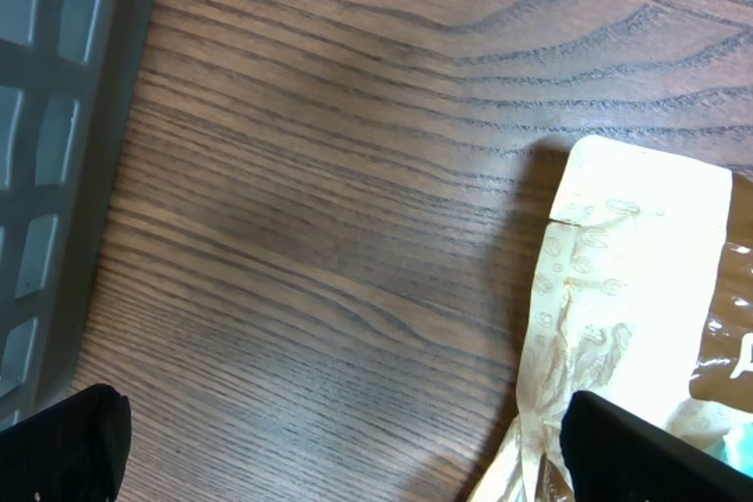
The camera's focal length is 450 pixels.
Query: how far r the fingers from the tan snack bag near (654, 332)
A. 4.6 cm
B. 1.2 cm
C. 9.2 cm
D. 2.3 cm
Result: C
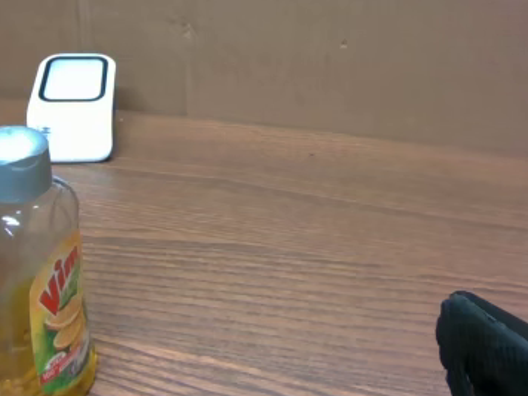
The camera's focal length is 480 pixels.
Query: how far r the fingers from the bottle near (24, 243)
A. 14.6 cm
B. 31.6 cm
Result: A
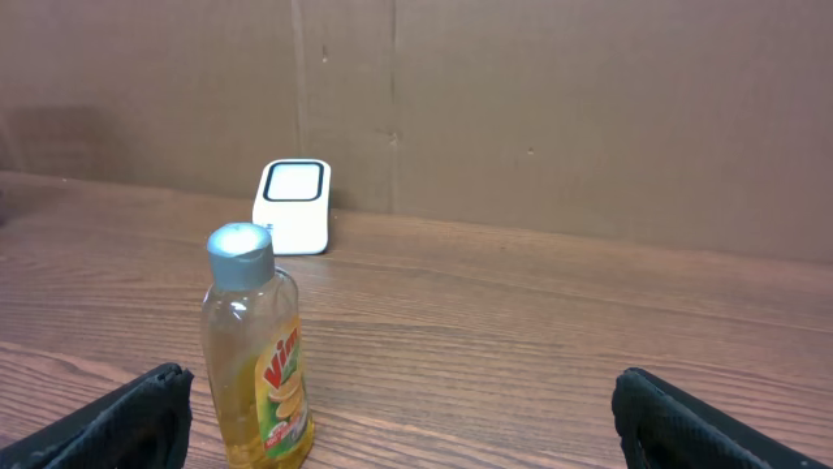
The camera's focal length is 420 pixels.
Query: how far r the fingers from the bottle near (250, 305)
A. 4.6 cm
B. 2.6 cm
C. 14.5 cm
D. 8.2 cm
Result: C
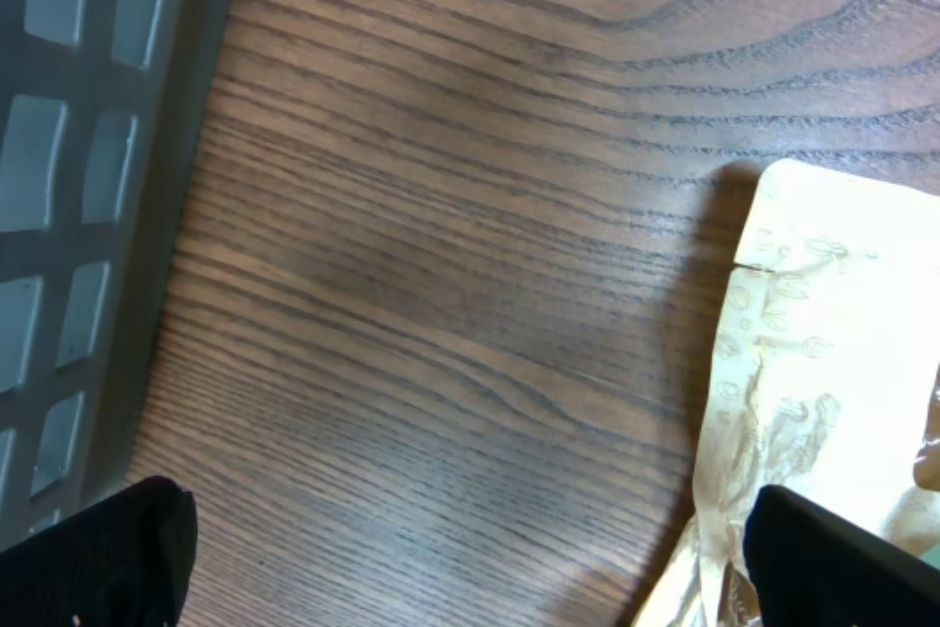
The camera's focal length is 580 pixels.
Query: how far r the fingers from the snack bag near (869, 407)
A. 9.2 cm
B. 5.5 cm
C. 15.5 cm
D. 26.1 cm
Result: A
